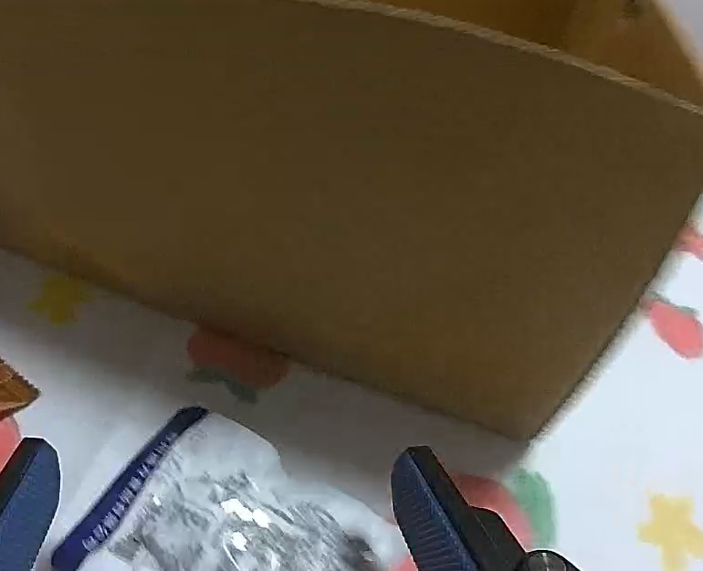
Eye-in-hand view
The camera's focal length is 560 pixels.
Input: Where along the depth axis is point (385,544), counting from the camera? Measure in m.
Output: approximately 0.129 m
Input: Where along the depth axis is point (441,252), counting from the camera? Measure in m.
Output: approximately 0.115 m
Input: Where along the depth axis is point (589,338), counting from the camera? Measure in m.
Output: approximately 0.118 m
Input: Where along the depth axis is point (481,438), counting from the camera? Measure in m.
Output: approximately 0.157 m
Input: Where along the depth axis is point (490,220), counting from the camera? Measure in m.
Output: approximately 0.105 m
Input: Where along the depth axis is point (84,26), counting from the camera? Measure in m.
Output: approximately 0.097 m
